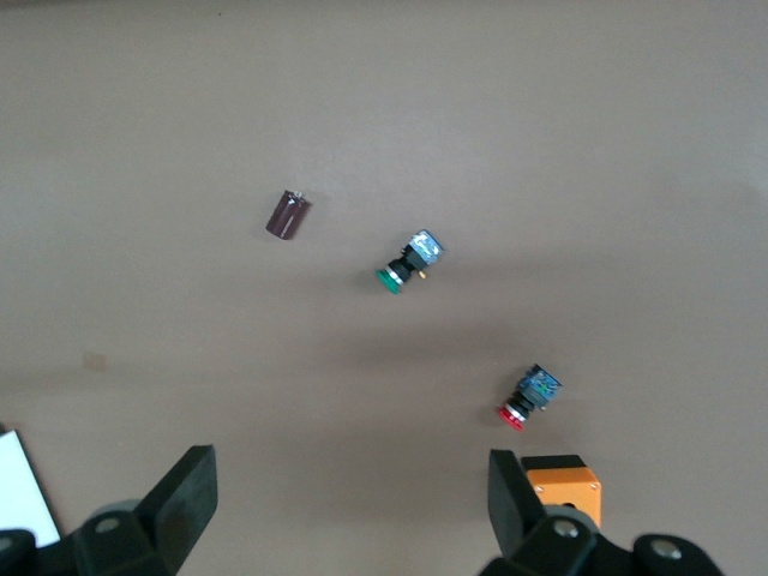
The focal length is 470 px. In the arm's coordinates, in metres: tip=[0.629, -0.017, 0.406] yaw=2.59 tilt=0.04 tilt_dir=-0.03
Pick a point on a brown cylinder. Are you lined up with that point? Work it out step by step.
Brown cylinder: pixel (292, 209)
Where the gripper would land: (386, 293)
Error right in the image ≈ -0.105 m
Error up in the image ≈ 0.102 m
Image right, in the arm's axes = (cos(yaw), sin(yaw)) = (cos(2.59), sin(2.59)) = (-0.852, 0.524)
Image up, in the arm's axes = (-sin(yaw), cos(yaw)) = (-0.524, -0.852)
Move = error right × image right + error up × image up = -0.105 × (-0.852, 0.524) + 0.102 × (-0.524, -0.852) = (0.036, -0.142) m
Target = tip + move = (0.629, -0.017) + (0.036, -0.142) = (0.665, -0.159) m
Distance to move = √(0.036² + (-0.142)²) = 0.146 m
Lined up (within 0.02 m)? 0.146 ≥ 0.02, so no
